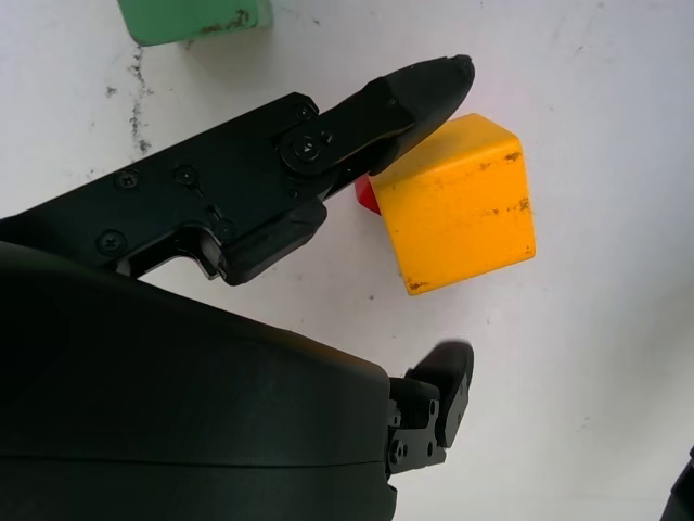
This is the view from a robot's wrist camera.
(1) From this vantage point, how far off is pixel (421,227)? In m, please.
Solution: around 0.144 m
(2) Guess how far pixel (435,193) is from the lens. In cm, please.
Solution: around 13.9 cm
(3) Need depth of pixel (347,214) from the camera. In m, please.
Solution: around 0.242 m
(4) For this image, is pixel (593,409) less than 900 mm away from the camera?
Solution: yes
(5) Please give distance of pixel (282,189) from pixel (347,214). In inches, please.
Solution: around 6.1 in
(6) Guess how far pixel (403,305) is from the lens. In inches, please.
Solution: around 10.9 in
